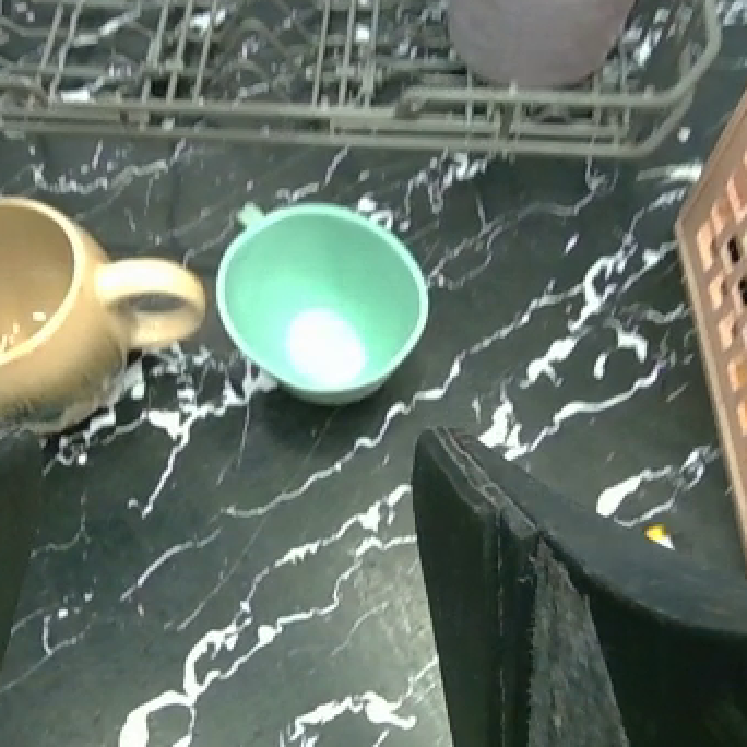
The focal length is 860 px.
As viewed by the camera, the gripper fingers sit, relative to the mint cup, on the left.
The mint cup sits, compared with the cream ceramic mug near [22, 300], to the right in the photo.
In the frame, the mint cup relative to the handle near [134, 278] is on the right.
